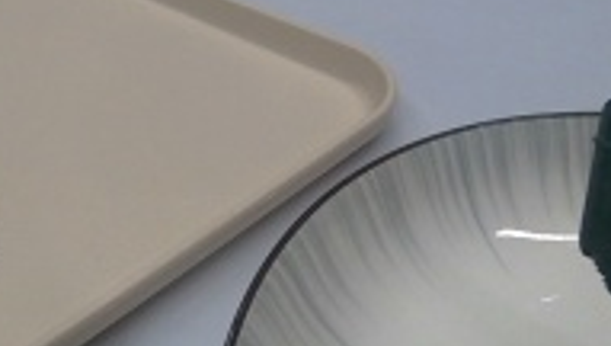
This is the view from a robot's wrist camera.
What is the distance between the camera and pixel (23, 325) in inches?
Approx. 6.4 in
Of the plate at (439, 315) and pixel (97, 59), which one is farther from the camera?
Pixel (97, 59)
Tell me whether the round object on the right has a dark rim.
Yes, it has a thin dark rim.
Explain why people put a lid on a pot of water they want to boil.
A lid keeps the heat in, so the water boils sooner.
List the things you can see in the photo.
A tray, a plate and a dark piece at the right edge
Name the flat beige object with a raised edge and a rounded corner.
It is a tray.
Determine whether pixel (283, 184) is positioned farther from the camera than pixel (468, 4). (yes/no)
No
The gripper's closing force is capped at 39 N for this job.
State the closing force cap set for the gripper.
39 N
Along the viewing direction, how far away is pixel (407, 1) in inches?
Approx. 12.4 in
